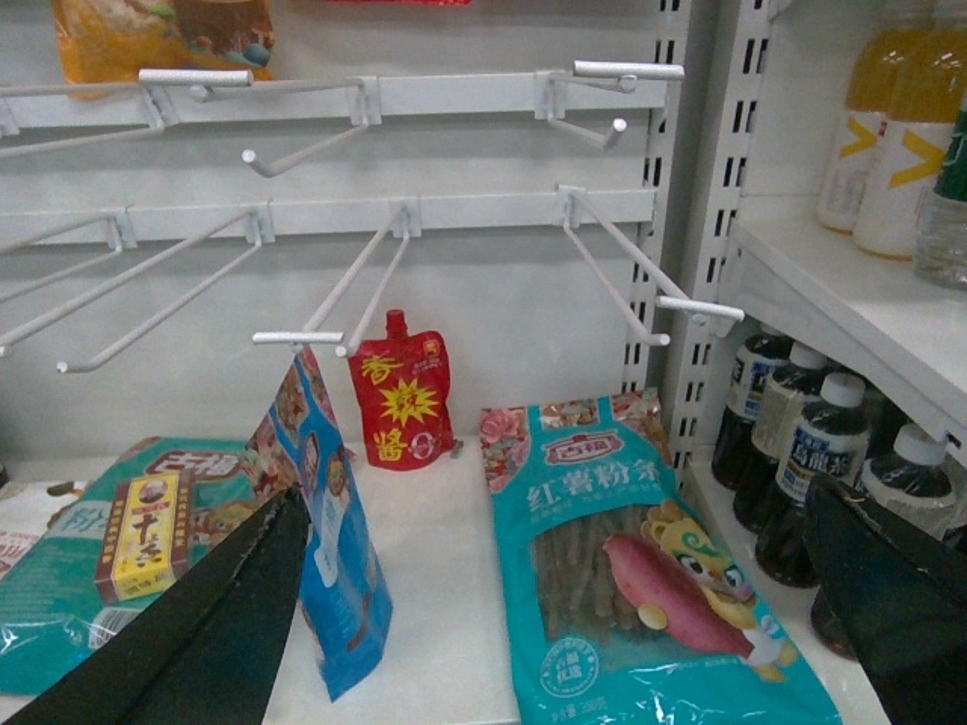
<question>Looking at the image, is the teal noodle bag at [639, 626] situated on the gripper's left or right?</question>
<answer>Should be right.</answer>
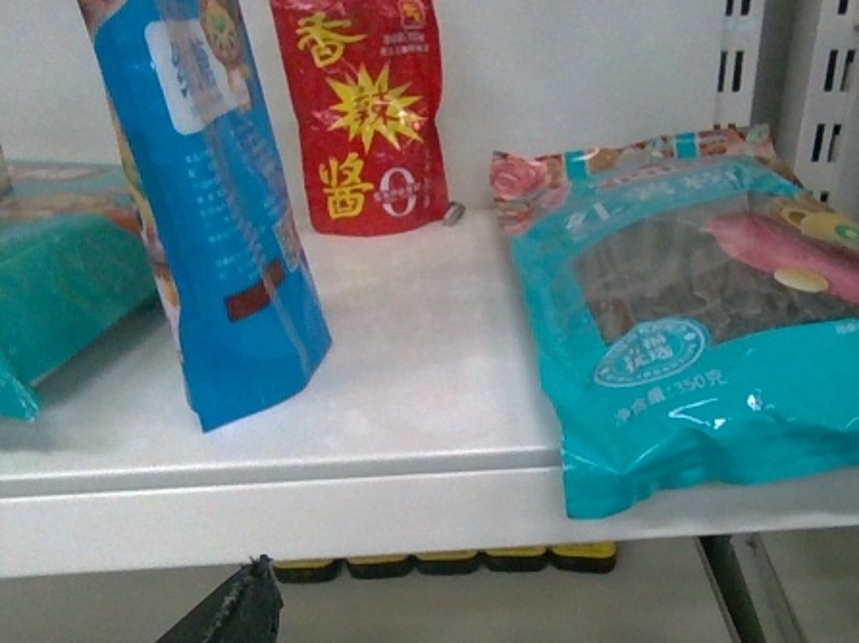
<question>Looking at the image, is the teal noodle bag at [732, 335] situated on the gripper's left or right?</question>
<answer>Should be right.</answer>
